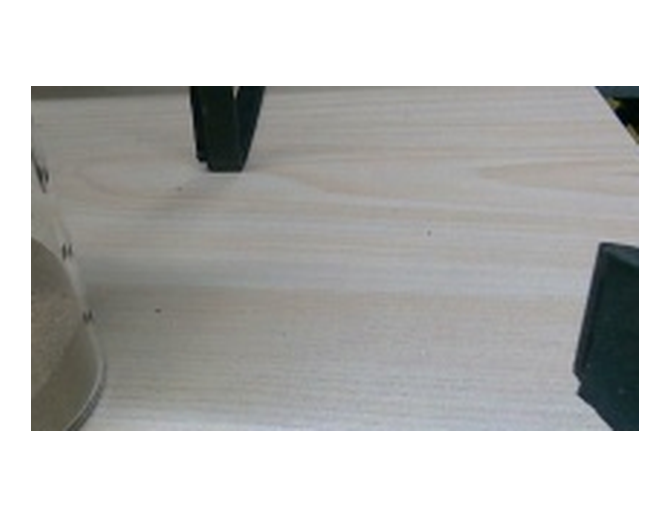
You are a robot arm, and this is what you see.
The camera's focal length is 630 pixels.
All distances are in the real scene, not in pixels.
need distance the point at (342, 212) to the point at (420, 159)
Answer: ~45 mm
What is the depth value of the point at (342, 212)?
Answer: ~222 mm
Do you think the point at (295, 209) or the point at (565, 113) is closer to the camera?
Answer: the point at (295, 209)
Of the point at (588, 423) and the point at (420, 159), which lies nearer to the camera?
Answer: the point at (588, 423)
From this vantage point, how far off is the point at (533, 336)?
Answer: ~179 mm
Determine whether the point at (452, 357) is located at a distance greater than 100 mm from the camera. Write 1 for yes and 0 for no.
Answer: 1
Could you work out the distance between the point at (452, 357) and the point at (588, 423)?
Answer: ~33 mm
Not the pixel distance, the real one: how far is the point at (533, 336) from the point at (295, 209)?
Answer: ~87 mm
